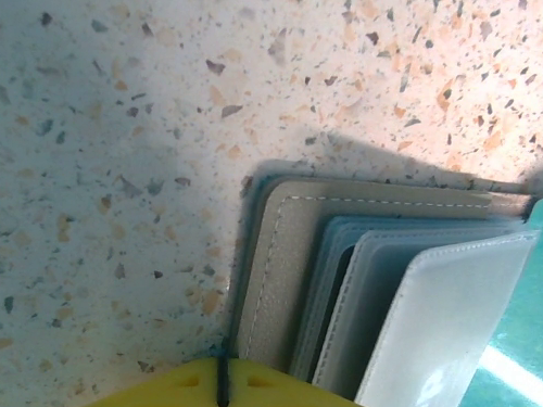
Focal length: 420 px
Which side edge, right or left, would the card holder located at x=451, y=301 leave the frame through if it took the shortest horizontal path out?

right

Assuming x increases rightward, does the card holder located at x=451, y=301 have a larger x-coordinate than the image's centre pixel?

yes

